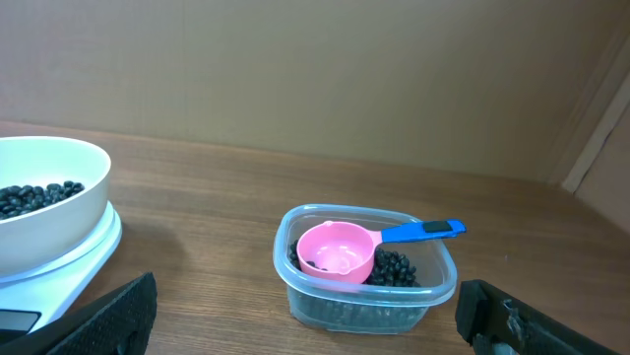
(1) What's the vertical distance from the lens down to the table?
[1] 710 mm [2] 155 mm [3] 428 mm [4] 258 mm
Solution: 4
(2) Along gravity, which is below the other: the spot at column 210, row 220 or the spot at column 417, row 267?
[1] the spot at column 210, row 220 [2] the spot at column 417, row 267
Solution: 1
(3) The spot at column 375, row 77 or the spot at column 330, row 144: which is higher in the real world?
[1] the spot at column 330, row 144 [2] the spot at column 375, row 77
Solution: 2
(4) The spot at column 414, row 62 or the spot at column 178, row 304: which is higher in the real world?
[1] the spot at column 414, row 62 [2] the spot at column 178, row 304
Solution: 1
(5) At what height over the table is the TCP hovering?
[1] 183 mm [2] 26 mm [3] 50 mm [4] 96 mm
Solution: 1
